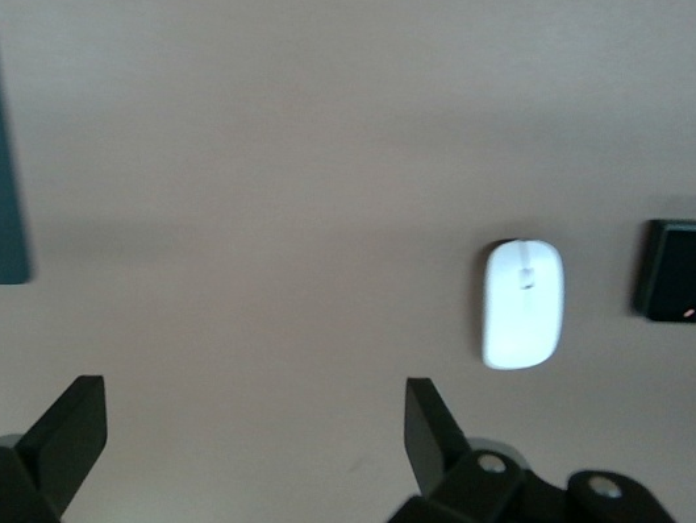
How far is the mouse at (524, 275) from where the picture was taken?
It's 39.0 centimetres away.
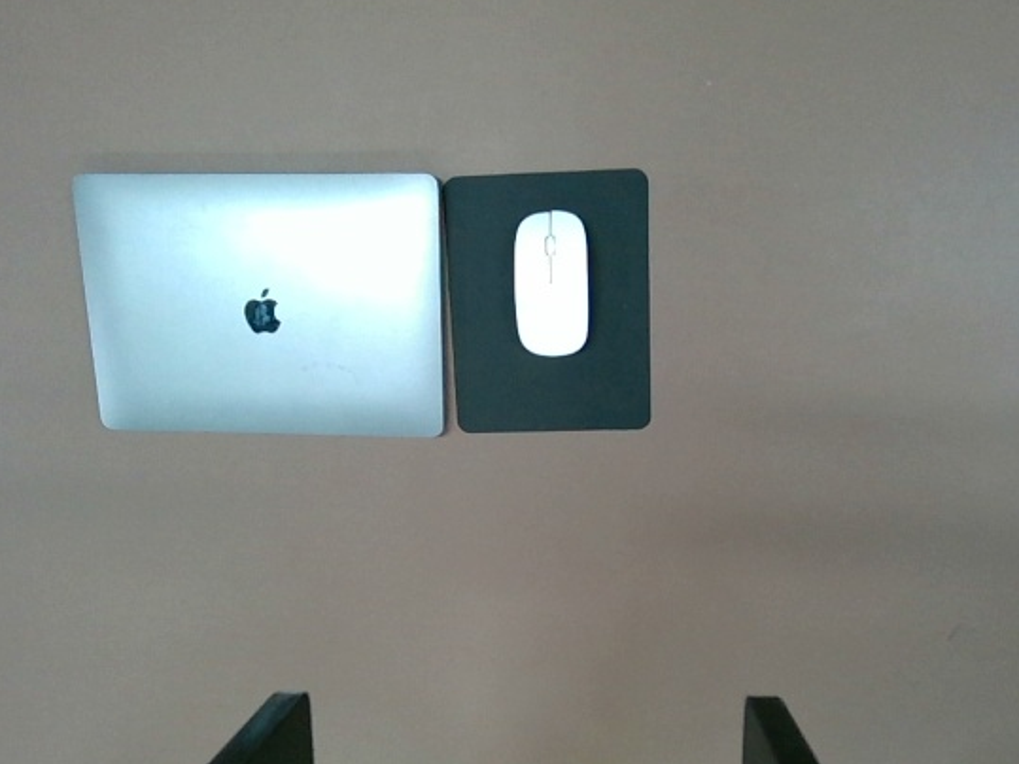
How far is the silver laptop at (261, 301) from where the picture was taken?
It's 60.8 centimetres away.
